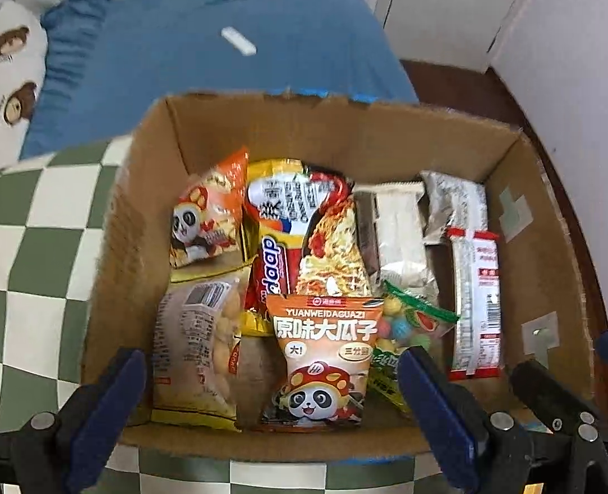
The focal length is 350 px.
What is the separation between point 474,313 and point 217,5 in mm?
1241

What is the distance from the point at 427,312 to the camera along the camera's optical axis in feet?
0.873

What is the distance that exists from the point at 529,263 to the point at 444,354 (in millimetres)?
114

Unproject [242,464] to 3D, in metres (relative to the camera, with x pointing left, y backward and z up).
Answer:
(0.044, -0.227, -0.169)

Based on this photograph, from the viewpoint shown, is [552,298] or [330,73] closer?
[552,298]

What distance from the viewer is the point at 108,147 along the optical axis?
1.028 feet

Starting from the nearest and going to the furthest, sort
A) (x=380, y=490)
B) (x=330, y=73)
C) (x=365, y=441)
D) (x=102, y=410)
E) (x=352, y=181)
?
(x=102, y=410)
(x=365, y=441)
(x=380, y=490)
(x=352, y=181)
(x=330, y=73)

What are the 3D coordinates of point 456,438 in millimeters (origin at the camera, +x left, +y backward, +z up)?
(-40, -72, -48)

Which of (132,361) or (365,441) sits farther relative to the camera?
(365,441)

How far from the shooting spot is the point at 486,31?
1.424 metres

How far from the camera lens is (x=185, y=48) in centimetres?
87.9

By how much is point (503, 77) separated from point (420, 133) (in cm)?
192.7

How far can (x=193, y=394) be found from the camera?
19.9 cm

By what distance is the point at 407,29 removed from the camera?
1.440m

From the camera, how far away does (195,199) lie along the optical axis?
0.250 metres

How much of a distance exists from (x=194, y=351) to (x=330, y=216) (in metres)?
0.147

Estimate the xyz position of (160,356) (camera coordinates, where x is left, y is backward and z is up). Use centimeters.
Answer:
(9.9, -21.7, -7.7)

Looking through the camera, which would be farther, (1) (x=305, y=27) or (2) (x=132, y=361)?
(1) (x=305, y=27)

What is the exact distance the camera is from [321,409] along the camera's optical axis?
224mm

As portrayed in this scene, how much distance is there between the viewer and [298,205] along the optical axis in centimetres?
28.3

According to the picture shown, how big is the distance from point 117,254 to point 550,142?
1962mm

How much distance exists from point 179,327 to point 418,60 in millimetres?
1930

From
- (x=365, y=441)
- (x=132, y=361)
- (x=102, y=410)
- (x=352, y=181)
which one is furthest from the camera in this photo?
(x=352, y=181)
